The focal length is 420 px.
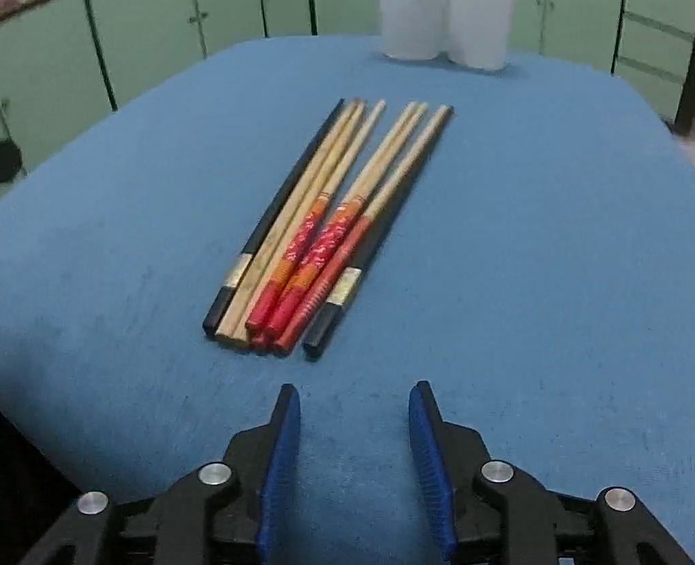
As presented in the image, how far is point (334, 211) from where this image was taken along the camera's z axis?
8.00 inches

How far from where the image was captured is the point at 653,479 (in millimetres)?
100

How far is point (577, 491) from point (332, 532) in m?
0.08

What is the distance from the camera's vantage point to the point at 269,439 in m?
0.09

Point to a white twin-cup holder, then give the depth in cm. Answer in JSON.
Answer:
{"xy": [446, 12], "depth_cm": 36.8}

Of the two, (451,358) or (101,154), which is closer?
(451,358)

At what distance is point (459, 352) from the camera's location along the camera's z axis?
5.71 inches

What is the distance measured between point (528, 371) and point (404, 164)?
138 mm

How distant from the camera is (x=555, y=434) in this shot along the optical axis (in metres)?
0.12

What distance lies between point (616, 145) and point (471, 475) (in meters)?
0.30

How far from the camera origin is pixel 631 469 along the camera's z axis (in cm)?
10.4

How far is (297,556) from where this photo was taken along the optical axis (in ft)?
0.32

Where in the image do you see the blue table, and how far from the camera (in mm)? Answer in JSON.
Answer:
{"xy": [558, 266], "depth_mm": 174}

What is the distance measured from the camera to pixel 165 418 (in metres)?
0.13

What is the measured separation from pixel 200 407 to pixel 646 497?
15.6 cm

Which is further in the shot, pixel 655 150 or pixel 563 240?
pixel 655 150

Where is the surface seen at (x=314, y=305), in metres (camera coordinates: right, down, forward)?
(-0.012, 0.009, 0.157)

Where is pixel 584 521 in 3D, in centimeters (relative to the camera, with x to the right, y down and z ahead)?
(4.7, 4.7, 6.3)

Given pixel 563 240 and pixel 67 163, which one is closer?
pixel 563 240
